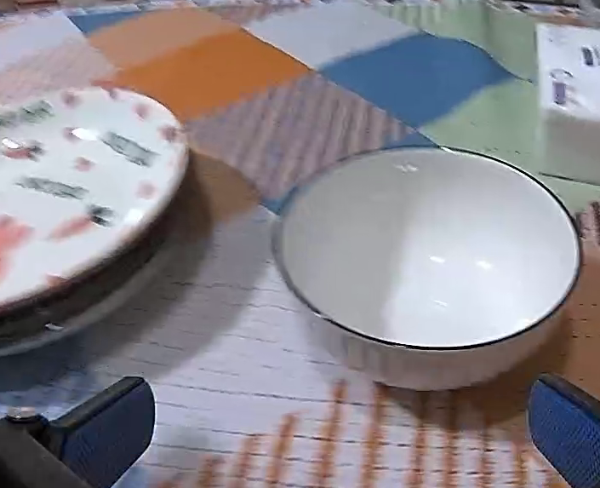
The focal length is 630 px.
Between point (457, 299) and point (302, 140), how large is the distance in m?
0.173

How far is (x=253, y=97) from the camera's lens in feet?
1.505

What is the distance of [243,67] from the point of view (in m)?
0.500

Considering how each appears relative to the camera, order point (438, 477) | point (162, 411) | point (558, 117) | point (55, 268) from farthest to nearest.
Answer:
1. point (558, 117)
2. point (55, 268)
3. point (162, 411)
4. point (438, 477)

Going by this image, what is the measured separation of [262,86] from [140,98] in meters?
0.129

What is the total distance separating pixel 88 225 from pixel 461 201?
186mm

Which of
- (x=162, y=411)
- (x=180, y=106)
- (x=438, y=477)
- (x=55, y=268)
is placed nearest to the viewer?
(x=438, y=477)

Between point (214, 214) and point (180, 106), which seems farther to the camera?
point (180, 106)

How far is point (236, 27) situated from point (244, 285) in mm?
339

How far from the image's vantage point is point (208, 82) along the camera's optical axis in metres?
0.483

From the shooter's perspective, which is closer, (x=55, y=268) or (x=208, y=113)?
(x=55, y=268)

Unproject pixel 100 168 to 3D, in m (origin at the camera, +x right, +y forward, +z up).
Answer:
(-0.117, 0.358, 0.044)

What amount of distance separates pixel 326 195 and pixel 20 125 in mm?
227

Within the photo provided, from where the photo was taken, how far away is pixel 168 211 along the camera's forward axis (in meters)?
0.293

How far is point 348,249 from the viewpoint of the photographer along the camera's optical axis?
0.918 ft

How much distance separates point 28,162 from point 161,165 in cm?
10.3

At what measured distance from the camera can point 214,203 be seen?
36.4 centimetres

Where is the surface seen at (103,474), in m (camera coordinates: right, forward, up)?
(-0.037, 0.108, -0.042)

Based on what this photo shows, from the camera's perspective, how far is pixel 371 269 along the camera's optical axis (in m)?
0.286

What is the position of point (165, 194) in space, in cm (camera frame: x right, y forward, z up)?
(-6.2, 28.8, 2.2)

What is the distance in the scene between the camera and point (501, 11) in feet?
1.846

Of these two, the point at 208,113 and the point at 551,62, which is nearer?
the point at 551,62

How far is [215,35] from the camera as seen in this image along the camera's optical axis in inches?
21.87
